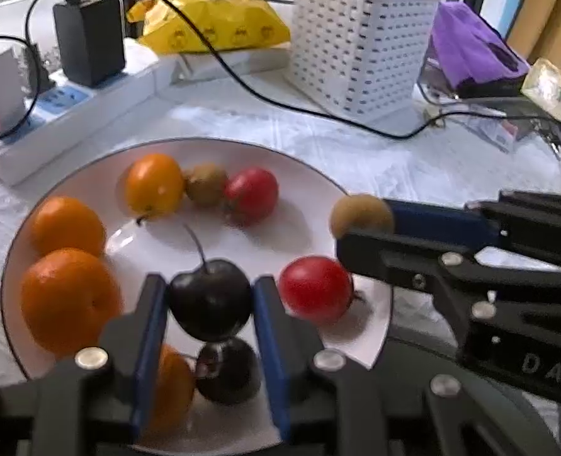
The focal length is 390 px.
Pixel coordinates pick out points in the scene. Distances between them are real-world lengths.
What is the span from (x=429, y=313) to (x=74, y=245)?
187 mm

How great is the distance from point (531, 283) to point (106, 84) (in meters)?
0.290

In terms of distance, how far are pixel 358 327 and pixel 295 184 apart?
0.302 feet

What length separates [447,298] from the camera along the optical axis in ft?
0.365

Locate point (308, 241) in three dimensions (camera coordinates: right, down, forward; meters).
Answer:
(0.015, 0.007, 0.209)

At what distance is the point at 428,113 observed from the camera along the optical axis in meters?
0.335

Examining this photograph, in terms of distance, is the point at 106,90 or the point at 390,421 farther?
the point at 106,90

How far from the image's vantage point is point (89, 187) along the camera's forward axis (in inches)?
7.48

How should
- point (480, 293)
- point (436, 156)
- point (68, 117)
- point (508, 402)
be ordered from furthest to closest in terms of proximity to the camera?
point (436, 156)
point (68, 117)
point (508, 402)
point (480, 293)

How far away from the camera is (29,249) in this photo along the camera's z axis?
15.2cm

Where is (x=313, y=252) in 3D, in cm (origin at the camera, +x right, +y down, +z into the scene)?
(1.8, 1.3, 20.5)

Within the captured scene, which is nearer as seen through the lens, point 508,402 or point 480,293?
point 480,293

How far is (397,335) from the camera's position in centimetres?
18.8

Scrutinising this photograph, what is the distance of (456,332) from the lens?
10.3 cm

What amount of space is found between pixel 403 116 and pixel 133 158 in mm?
239

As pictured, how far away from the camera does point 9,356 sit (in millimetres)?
141

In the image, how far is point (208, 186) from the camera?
20.7cm

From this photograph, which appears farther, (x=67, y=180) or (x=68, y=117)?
(x=68, y=117)

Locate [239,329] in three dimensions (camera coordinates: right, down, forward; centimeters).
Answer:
(-1.2, 3.2, 12.1)

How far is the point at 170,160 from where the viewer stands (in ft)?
0.660

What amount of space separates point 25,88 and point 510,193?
0.315m

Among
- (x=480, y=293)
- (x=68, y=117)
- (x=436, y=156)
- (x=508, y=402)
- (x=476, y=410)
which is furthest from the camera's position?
(x=436, y=156)

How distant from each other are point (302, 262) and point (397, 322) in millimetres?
68
